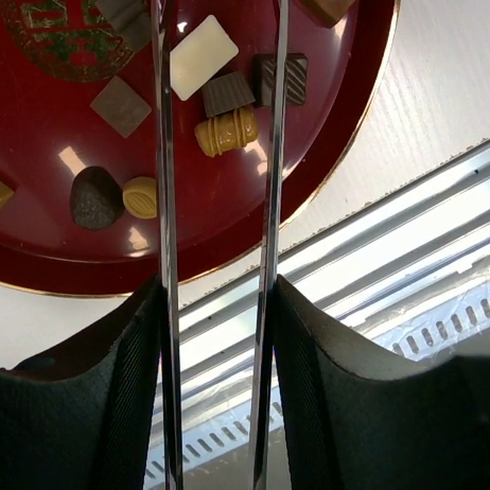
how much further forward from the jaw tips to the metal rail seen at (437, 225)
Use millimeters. 91 millimeters
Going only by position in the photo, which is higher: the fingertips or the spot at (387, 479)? the fingertips
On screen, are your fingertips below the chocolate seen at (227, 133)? yes
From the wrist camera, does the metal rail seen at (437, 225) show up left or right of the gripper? right
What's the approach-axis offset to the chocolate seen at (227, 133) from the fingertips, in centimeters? 9.6 centimeters
